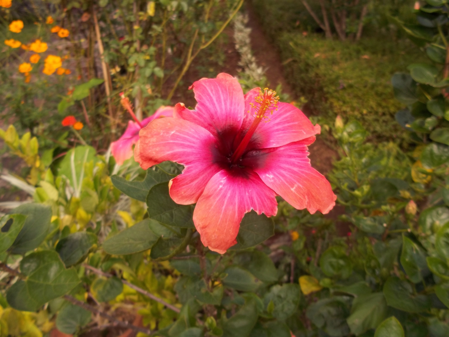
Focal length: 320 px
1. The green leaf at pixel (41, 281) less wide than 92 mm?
Yes
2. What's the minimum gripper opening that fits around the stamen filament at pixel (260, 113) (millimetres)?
12
